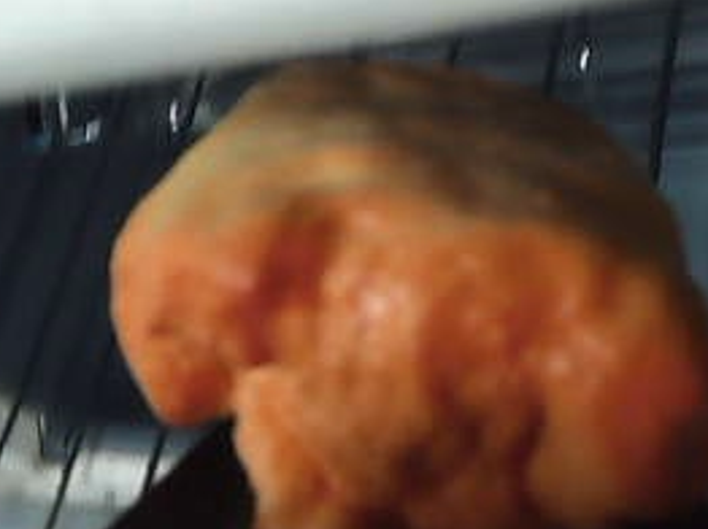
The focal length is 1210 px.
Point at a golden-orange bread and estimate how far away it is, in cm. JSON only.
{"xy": [409, 271], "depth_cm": 7.8}
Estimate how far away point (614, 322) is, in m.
0.078
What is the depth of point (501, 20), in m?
0.061
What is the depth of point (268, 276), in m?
0.080
